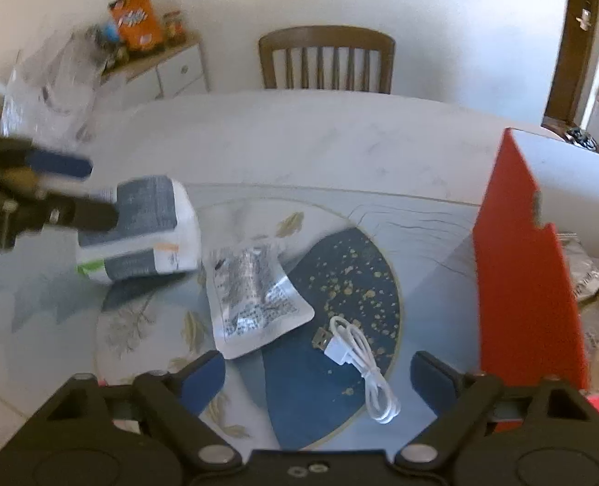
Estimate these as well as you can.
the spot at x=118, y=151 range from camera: 18.8 in
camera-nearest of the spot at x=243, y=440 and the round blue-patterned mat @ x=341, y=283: The spot at x=243, y=440
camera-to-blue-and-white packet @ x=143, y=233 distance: 10.5 in
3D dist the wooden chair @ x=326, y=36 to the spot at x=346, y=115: 28.4 in
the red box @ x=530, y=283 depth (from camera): 5.8 in
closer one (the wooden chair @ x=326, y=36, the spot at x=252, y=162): The spot at x=252, y=162
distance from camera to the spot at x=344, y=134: 17.1 in
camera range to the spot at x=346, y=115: 18.7 in
